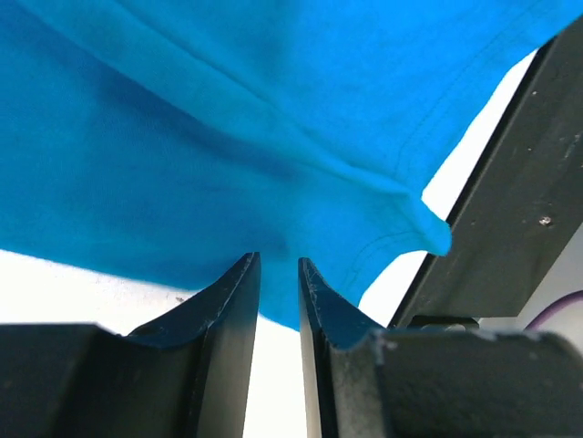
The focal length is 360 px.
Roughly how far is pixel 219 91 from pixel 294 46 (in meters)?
0.032

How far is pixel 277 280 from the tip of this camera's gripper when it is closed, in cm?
3.2

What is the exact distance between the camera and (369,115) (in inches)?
6.11

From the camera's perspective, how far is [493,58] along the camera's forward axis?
0.537 feet

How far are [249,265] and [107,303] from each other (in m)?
0.069

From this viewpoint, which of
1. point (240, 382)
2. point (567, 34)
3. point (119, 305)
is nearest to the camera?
point (240, 382)

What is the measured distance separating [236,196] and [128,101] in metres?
0.053

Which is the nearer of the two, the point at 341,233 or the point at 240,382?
the point at 240,382

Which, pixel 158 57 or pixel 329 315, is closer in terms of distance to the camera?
pixel 329 315

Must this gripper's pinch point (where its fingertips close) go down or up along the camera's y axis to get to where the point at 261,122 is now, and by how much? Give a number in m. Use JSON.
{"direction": "up", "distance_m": 0.055}

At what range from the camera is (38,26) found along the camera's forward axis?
0.327 feet

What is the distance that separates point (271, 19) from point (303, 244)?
3.80 inches

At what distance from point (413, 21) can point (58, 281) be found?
17.3 centimetres

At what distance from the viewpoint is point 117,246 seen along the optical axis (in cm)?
14.0

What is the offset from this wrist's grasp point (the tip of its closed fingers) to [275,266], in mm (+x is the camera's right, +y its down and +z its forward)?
(-2, 4, 26)

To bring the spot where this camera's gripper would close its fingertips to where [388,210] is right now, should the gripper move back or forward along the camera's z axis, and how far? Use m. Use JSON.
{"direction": "forward", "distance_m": 0.031}

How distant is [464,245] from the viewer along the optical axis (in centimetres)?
22.7

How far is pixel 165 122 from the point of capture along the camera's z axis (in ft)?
0.409

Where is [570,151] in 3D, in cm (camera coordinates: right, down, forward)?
(17.7, -4.5, 22.2)

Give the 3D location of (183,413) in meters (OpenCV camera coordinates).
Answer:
(-0.018, 0.032, 0.059)

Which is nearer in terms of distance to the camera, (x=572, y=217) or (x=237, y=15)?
(x=237, y=15)

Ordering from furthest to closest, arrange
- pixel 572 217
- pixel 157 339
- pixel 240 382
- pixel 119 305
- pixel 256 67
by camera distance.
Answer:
pixel 572 217
pixel 119 305
pixel 256 67
pixel 240 382
pixel 157 339

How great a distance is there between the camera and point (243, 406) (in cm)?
11.2

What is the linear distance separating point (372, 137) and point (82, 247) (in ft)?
0.419

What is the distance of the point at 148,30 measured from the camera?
0.109 meters

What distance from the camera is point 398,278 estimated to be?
0.719 feet

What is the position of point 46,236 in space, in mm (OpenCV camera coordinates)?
(-87, 5, 127)
